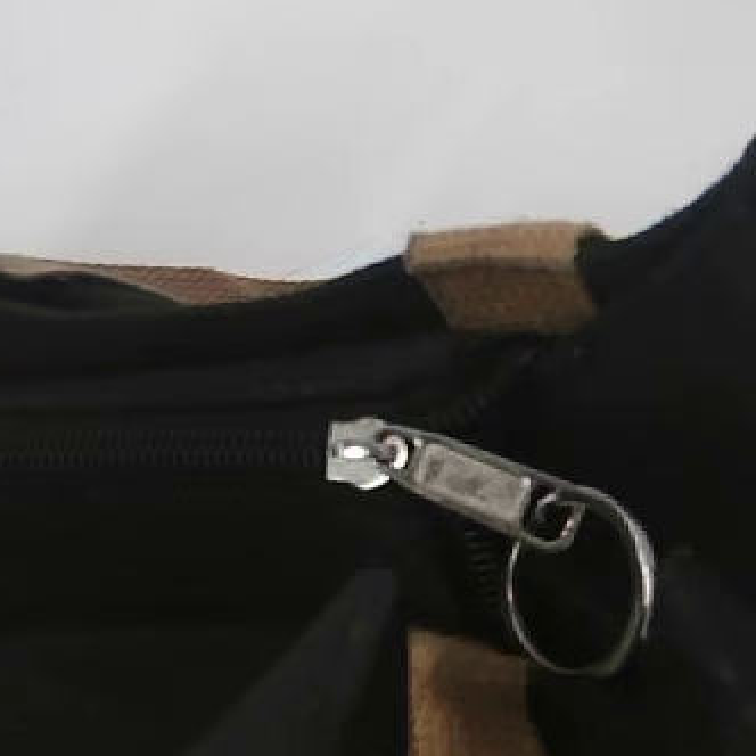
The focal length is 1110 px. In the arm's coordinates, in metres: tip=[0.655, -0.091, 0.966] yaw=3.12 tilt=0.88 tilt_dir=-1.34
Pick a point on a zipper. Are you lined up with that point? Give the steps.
Zipper: at (83, 440)
Going straight down, the gripper lands at: (548, 671)
Gap right in the image ≈ -0.056 m
Gap up in the image ≈ 0.030 m
Image right, in the arm's axes = (cos(yaw), sin(yaw)) = (cos(3.12), sin(3.12)) = (-1.000, 0.022)
Image up, in the arm's axes = (-sin(yaw), cos(yaw)) = (-0.022, -1.000)
Move = gap right · image right + gap up · image up = -0.056 · (-1.000, 0.022) + 0.030 · (-0.022, -1.000) = (0.055, -0.031) m
New position = tip + move = (0.655, -0.091) + (0.055, -0.031) = (0.710, -0.122) m
Distance to move = √(0.055² + (-0.031)²) = 0.063 m
Lined up (within 0.02 m)? 0.063 ≥ 0.02, so no
